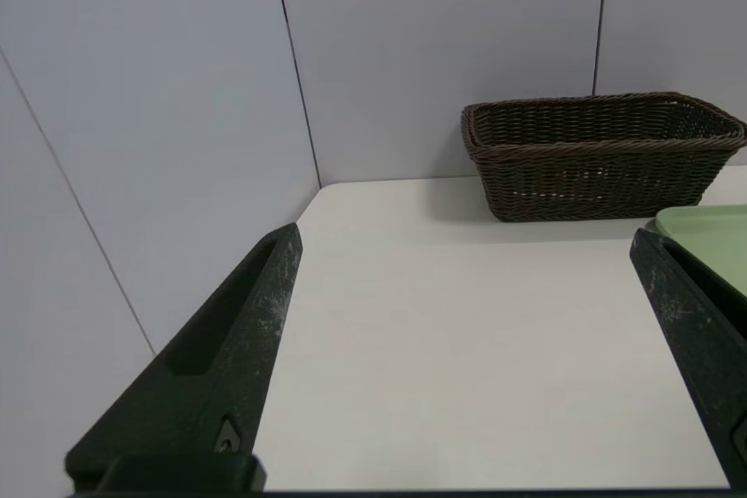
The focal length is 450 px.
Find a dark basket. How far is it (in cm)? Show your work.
Pixel: (600, 173)
Endpoints: (474, 164), (739, 150)
Size in pixels = sqrt((739 - 474)^2 + (164 - 150)^2) = 265 px
Physical size: about 25.8 cm
Distance = focal length * physical size / size in pixels = 450 * 25.8 / 265 = 43.8 cm
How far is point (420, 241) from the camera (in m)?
0.503
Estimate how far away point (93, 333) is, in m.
0.279
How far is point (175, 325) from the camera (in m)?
0.362
